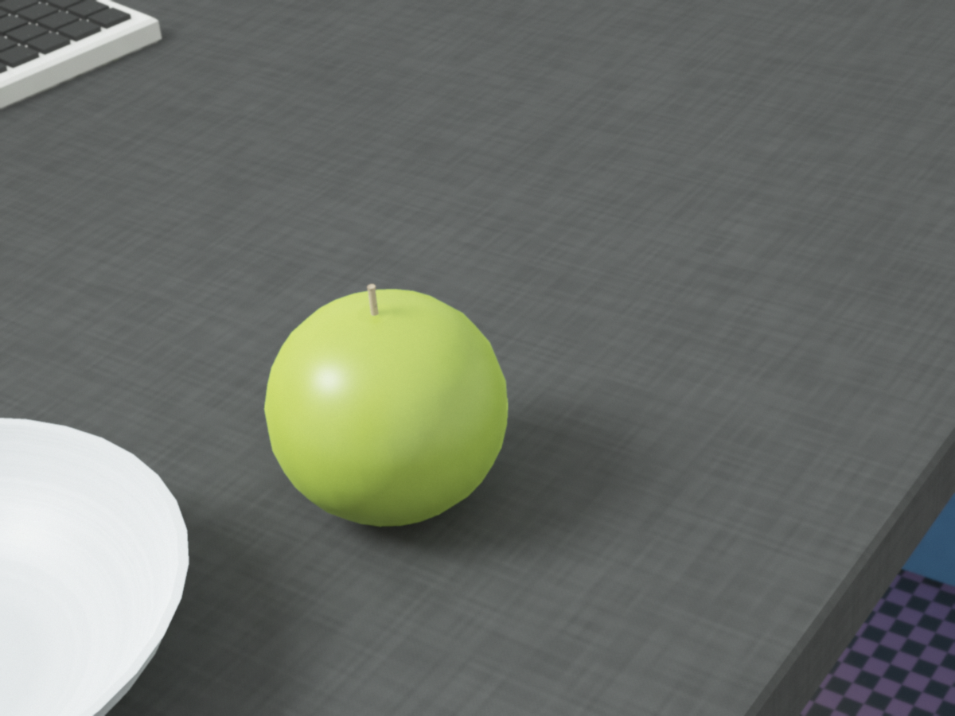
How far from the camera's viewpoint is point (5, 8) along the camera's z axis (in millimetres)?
955

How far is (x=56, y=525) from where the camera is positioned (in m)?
0.59

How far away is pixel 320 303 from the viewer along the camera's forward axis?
717 millimetres

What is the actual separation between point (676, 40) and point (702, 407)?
0.31 meters

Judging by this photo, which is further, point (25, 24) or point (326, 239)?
point (25, 24)

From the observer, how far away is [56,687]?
0.54 m

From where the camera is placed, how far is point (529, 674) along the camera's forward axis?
1.757 feet

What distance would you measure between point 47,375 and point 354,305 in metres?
0.17

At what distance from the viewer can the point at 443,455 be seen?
0.56 meters

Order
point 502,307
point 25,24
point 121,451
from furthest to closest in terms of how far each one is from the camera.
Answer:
point 25,24
point 502,307
point 121,451

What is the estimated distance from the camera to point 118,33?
92.4 cm

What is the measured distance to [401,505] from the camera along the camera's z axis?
567mm

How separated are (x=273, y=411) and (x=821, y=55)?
1.339 ft

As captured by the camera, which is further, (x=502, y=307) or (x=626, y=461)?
(x=502, y=307)

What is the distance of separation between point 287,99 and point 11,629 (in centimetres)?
37.9

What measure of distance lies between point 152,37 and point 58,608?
444mm

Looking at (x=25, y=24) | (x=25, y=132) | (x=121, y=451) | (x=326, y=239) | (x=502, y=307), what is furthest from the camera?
(x=25, y=24)

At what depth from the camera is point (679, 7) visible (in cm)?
92.9

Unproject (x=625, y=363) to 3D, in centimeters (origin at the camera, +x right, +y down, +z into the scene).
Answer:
(5.4, 0.2, 66.6)

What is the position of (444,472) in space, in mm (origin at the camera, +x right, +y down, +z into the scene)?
(-10, 36, 564)

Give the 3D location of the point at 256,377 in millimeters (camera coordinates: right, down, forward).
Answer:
(-83, 7, 677)
